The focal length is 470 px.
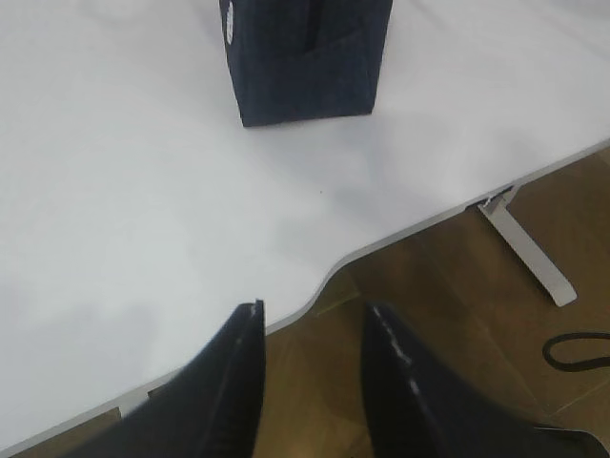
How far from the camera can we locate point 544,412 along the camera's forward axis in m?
0.936

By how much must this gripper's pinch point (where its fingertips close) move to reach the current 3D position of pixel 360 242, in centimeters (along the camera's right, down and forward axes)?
(4.2, -1.2, 25.9)

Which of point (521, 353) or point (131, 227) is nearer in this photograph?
point (131, 227)

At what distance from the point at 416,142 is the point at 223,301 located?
229mm

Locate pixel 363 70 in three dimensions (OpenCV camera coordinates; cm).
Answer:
(5.0, -12.3, 40.2)

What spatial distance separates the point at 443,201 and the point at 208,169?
20.9 centimetres

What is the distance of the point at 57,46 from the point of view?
1.651ft

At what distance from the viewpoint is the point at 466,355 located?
100.0cm

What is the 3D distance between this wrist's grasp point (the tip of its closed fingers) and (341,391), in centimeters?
90.6

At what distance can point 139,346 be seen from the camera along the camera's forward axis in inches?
13.05

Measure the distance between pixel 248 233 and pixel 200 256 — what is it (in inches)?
1.66

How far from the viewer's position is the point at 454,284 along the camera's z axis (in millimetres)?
1095

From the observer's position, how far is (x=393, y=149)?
0.433 metres

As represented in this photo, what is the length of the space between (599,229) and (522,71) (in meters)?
0.865

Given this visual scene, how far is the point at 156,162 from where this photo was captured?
424 millimetres

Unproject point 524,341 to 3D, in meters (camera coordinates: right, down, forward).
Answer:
(0.472, 0.274, 1.017)

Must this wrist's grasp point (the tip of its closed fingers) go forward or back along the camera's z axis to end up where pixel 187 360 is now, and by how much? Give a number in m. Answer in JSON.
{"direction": "forward", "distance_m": 0.207}

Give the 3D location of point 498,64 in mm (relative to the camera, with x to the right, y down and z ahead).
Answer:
(202, -156, 495)

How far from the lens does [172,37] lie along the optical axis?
51.5 centimetres

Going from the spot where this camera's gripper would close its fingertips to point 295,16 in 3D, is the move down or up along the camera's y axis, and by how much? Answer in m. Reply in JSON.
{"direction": "up", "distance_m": 0.174}

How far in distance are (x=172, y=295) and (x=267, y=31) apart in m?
0.207

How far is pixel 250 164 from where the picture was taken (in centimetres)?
42.5

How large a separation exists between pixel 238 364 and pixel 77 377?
0.932 feet

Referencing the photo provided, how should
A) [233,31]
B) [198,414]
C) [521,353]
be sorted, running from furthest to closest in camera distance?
[521,353] > [233,31] > [198,414]

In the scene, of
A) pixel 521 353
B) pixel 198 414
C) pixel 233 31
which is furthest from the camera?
pixel 521 353

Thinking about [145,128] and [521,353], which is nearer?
[145,128]

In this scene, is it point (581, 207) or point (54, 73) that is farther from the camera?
point (581, 207)
